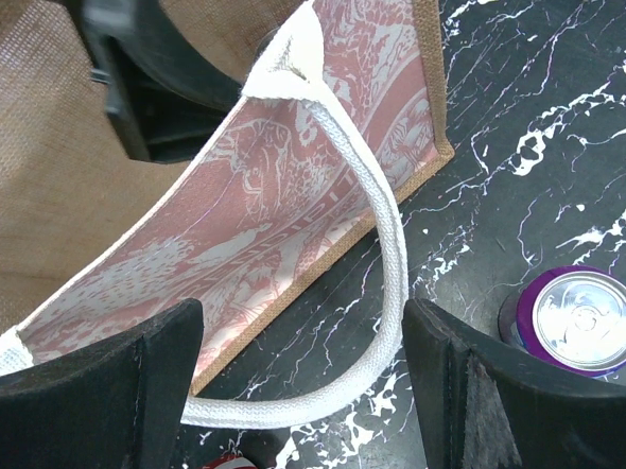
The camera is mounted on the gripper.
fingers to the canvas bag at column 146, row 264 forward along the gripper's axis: 32 mm.
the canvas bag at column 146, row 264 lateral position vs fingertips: 69 mm to the left.
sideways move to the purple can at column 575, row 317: 147 mm to the right.
